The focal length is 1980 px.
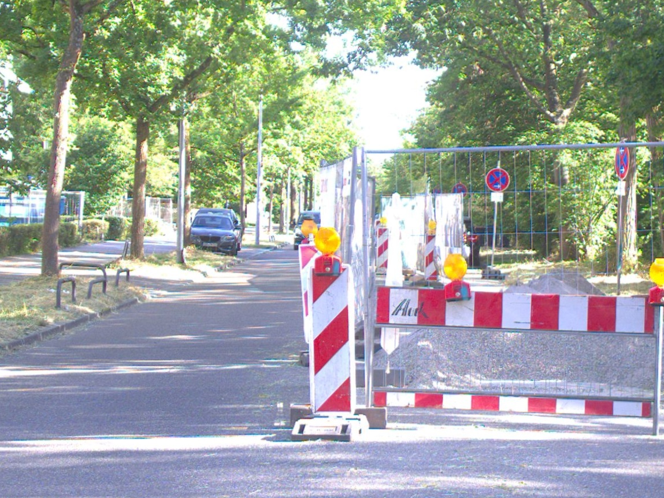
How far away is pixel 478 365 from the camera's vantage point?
61.4 ft

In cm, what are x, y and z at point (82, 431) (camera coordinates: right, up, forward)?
(-182, -132, 1446)

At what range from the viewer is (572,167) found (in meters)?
53.3

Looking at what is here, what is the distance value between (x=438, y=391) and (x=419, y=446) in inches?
125

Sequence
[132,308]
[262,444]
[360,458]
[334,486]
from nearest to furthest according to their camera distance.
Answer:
[334,486], [360,458], [262,444], [132,308]

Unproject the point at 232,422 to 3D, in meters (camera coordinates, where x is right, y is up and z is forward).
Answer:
(-0.74, -1.29, 14.79)

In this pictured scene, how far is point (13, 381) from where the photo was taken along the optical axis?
19.0m

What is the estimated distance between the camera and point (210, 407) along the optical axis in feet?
53.4

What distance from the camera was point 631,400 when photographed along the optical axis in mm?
16901

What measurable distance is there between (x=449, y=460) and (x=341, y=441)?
1.13 metres

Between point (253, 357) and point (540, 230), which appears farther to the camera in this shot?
point (540, 230)

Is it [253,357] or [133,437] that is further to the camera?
[253,357]

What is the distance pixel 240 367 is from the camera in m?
20.1

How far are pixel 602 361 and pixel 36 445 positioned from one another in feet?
23.0

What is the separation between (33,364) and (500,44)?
39.5 meters

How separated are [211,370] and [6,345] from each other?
10.4ft

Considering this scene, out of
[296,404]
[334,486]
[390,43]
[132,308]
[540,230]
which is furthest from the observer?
[540,230]

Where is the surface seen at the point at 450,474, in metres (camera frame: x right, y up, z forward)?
(0.71, -1.33, 11.81)

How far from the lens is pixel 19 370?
20.4m

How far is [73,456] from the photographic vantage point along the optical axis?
1294 cm

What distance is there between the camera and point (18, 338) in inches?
902

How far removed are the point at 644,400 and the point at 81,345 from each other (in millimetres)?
9153
